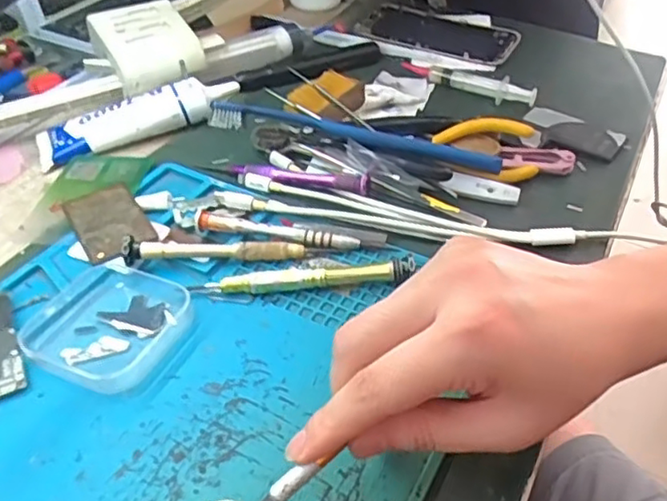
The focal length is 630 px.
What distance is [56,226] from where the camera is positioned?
394 mm

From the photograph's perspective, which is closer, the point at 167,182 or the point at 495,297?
the point at 495,297

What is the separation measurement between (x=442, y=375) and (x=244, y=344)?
0.446 ft

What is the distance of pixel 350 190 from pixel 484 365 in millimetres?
209

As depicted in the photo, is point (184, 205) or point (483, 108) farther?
point (483, 108)

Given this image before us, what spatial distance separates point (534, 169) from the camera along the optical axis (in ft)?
1.34

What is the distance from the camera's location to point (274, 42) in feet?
1.67

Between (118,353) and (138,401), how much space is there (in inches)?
1.18

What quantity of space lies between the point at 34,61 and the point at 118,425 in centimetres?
37.1

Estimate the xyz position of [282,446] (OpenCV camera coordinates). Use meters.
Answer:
(-0.021, 0.086, 0.284)

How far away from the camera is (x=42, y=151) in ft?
1.50

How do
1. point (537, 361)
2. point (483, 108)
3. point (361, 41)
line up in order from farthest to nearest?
point (361, 41) > point (483, 108) > point (537, 361)

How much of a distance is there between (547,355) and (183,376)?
17.7 centimetres

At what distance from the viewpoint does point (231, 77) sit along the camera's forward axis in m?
0.50

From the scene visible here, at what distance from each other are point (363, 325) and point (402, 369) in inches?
1.00

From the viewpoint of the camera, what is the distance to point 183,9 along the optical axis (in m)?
0.51

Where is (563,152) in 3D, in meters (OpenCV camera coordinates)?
(0.158, -0.067, 0.411)

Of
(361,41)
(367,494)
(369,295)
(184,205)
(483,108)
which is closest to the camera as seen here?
(367,494)

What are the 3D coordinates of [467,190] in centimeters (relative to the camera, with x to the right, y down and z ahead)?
(8.8, -3.9, 40.1)

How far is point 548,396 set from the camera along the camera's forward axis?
0.22 m

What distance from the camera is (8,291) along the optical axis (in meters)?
0.36

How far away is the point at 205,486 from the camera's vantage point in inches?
10.74

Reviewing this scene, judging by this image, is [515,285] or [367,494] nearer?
[515,285]
